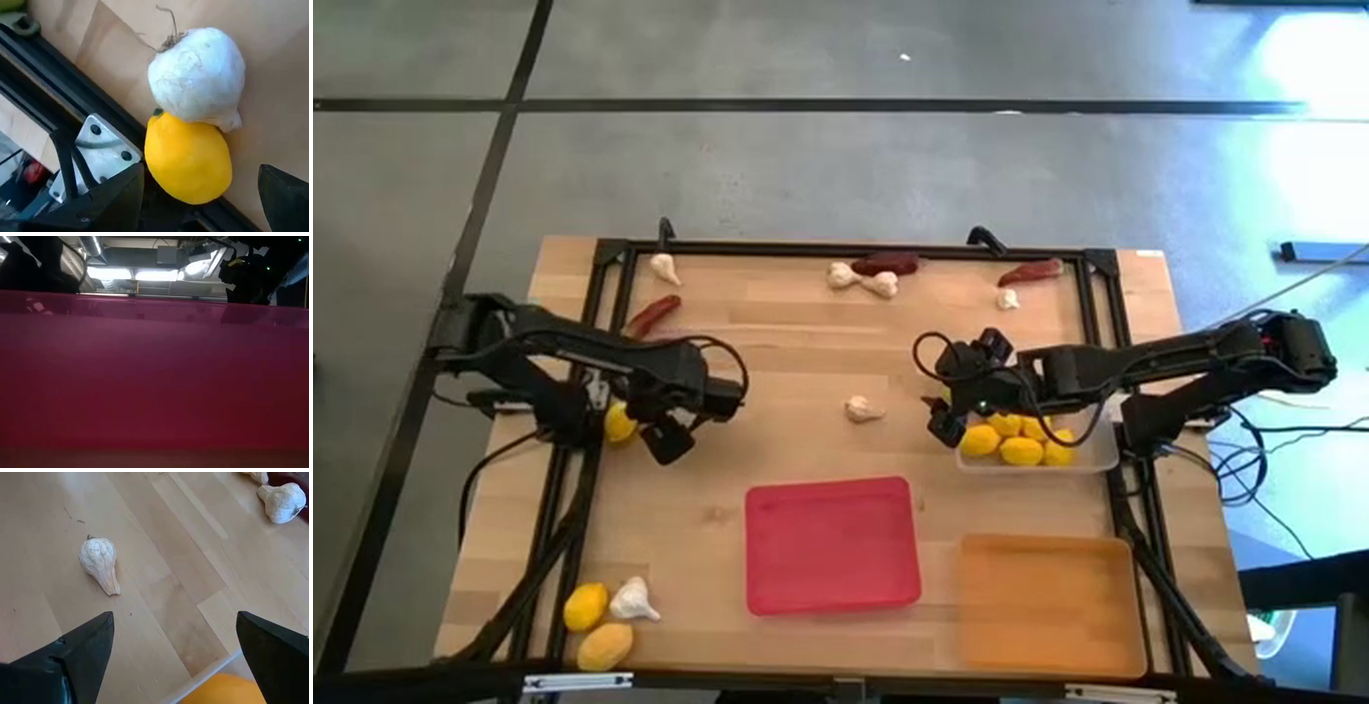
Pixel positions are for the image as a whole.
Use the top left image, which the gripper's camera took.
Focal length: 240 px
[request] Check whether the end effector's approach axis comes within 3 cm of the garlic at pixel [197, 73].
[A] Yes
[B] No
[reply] [B] No
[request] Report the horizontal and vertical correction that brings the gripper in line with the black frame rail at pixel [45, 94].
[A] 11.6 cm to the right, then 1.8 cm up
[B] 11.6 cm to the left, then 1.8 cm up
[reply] [B] 11.6 cm to the left, then 1.8 cm up
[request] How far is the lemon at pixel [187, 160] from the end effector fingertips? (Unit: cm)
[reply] 1.8 cm.
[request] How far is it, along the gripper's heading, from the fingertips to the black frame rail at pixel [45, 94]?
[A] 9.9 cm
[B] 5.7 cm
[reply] [A] 9.9 cm
